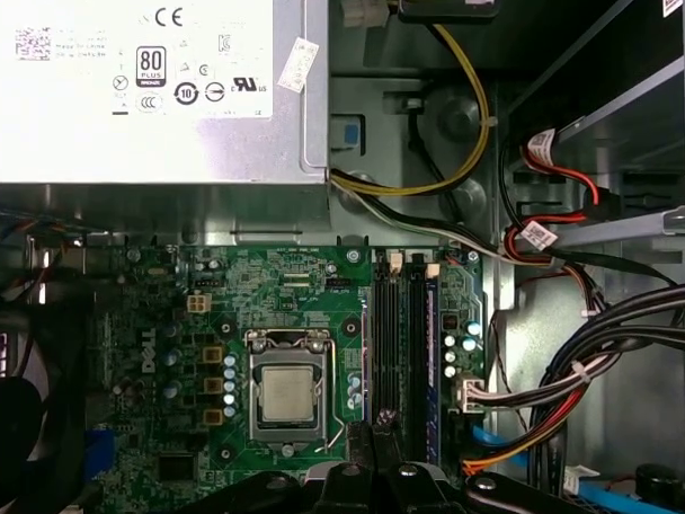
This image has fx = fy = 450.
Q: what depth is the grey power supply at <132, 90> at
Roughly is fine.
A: 130 mm.
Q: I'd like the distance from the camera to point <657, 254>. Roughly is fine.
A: 237 mm.
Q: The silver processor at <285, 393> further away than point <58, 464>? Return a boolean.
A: True
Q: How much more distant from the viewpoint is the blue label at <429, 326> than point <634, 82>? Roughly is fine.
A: 94 mm.
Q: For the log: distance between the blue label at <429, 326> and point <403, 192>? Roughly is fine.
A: 78 mm.
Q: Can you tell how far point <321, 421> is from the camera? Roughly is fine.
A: 262 mm.
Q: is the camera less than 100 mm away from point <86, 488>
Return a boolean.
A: False
